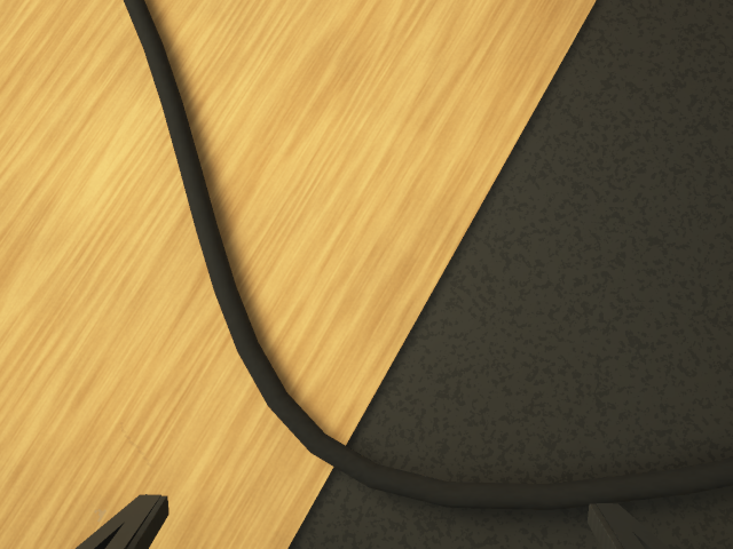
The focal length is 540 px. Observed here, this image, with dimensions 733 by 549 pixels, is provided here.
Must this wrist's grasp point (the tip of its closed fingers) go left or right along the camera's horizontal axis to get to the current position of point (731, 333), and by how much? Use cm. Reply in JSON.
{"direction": "right", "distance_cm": 9.4}

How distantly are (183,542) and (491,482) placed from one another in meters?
0.081

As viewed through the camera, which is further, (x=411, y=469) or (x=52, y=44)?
(x=52, y=44)

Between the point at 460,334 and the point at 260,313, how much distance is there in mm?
55

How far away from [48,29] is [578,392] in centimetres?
19.3

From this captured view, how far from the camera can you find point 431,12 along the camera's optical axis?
0.534 feet

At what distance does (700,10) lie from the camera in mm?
158

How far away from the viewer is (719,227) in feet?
0.480

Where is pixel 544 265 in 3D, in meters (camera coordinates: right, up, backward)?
(0.049, 0.002, -0.148)

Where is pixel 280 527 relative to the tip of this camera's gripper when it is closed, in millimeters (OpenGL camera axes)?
(-24, -16, -26)

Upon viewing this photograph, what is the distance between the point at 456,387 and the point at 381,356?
2.1cm

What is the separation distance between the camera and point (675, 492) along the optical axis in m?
0.129

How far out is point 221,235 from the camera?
154 millimetres

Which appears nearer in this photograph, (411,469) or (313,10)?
(411,469)

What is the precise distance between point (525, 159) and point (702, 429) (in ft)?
0.277

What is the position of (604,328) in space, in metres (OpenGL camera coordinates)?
(0.063, -0.015, -0.143)

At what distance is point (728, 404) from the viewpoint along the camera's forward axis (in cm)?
13.8

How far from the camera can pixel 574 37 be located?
0.158m

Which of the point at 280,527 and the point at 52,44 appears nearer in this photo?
the point at 280,527

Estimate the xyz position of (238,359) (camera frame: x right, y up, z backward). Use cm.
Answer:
(-3.5, -2.3, -14.7)

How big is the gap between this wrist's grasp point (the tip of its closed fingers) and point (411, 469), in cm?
2.9

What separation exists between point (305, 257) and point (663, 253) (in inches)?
3.86

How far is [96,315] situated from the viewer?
152 millimetres

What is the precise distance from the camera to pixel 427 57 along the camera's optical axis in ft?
0.525
